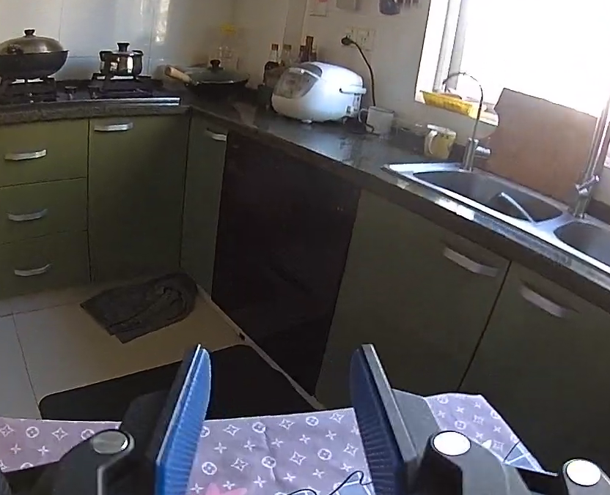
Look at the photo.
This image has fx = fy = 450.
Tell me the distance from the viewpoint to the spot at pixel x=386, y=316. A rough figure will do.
104 centimeters
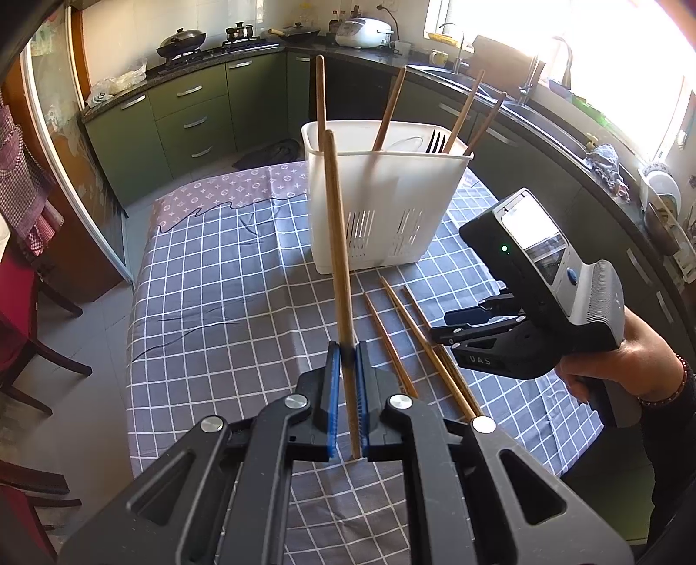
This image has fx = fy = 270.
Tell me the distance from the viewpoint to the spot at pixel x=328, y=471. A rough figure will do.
19 centimeters
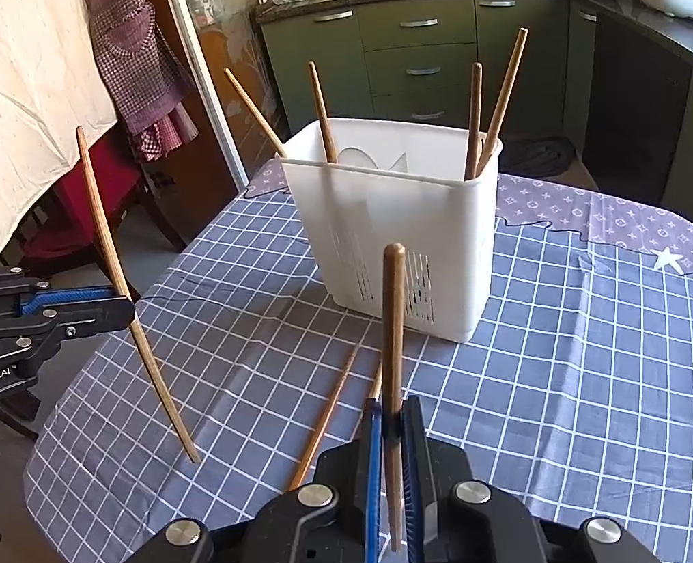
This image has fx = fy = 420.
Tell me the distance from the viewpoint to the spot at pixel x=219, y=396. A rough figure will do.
34 centimeters
